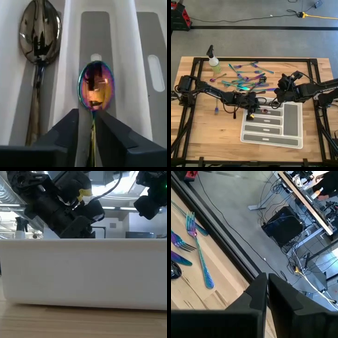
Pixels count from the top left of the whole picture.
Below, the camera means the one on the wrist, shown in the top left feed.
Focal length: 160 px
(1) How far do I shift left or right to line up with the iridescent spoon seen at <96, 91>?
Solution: 0.010 m to the right.
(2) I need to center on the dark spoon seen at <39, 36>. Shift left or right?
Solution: Left.
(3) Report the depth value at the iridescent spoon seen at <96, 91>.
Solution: 0.135 m.
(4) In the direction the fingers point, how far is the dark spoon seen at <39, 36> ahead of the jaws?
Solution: 0.061 m.
